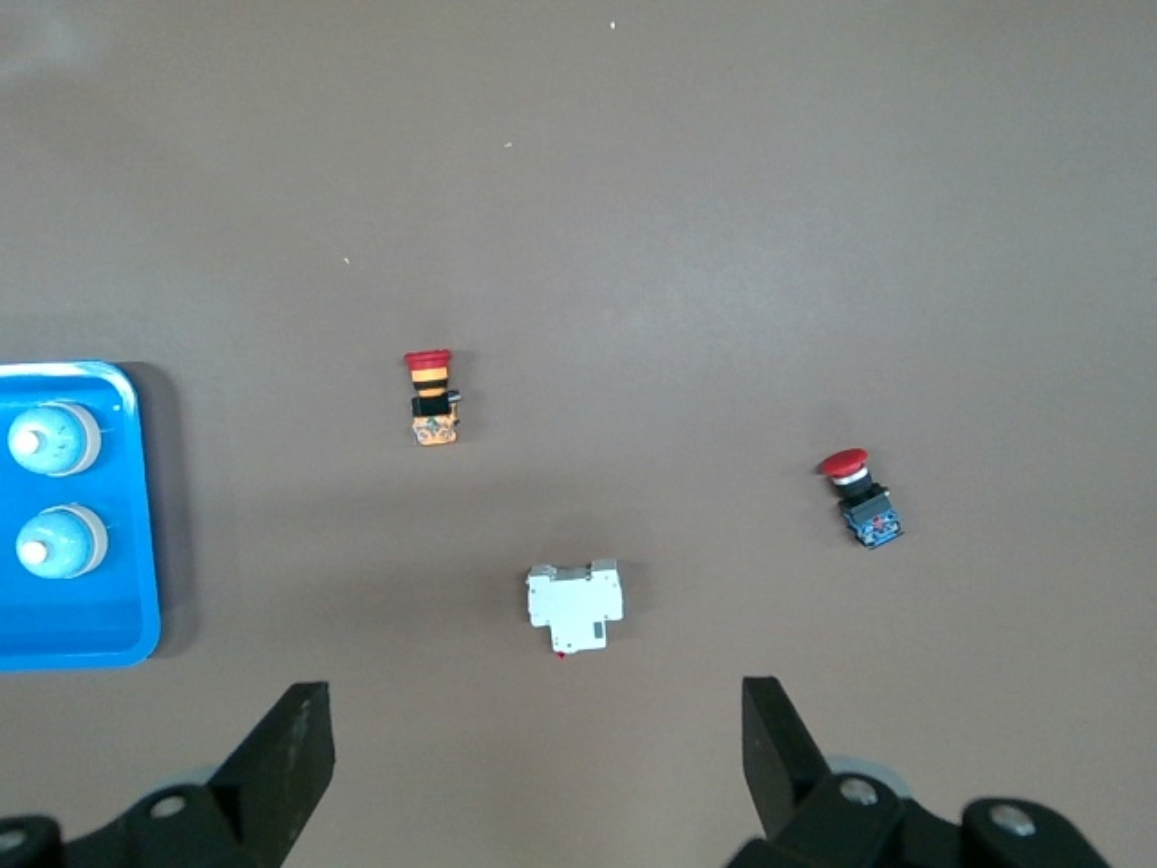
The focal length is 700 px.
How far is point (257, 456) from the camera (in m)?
0.609
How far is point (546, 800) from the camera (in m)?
0.632
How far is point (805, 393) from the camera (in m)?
0.592
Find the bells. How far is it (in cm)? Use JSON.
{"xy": [49, 438], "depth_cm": 57.2}
